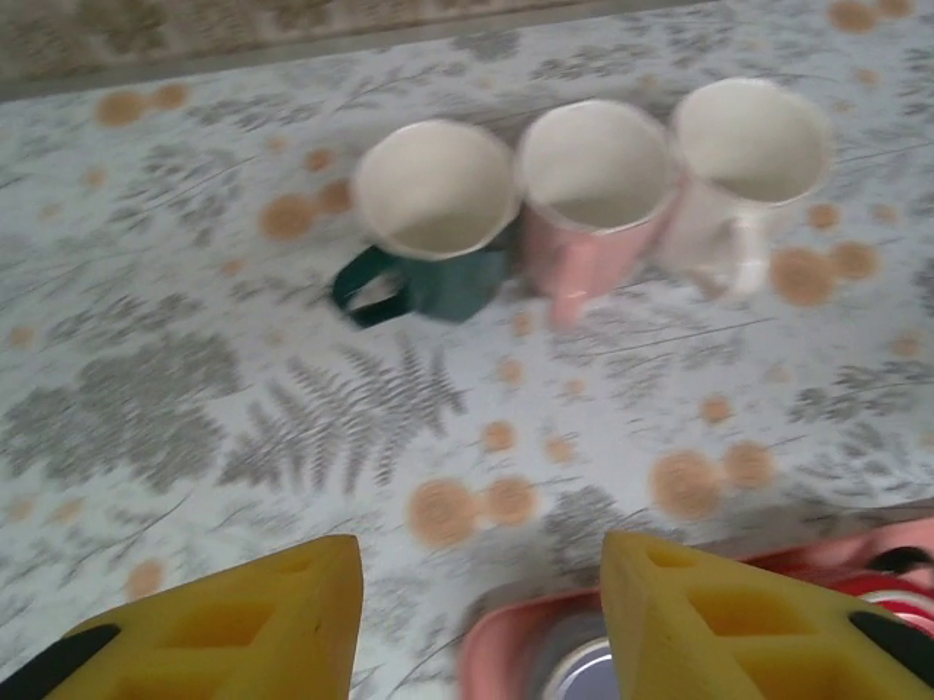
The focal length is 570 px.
Input: The pink mug at (594,164) — how wide is it in reality, in cm? Leave out the unit.
Output: 7.2
Input: Please tell me the depth of the teal handle as seen from the camera. (Unit: cm) Leave out the unit.
Output: 28.5
Input: Can you estimate how long the pink mug at (594,164) is, in cm? Leave out the unit.
Output: 11.4
